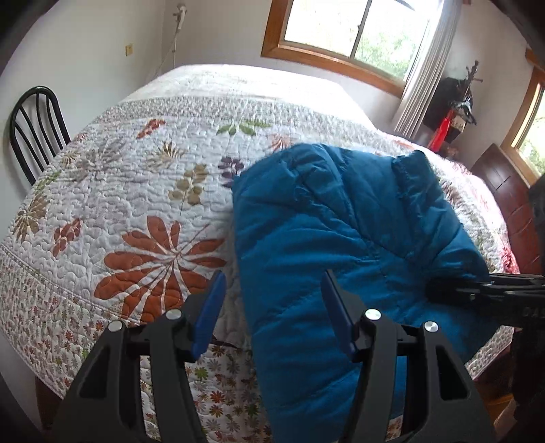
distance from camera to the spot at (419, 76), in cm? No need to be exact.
125 cm

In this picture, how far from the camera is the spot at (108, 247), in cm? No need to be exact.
22 cm

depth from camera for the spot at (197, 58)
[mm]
1322 mm

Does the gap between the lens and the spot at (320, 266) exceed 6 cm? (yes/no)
Yes

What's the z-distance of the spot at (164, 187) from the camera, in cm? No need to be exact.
30 cm

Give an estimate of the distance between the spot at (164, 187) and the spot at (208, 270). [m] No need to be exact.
0.16 m

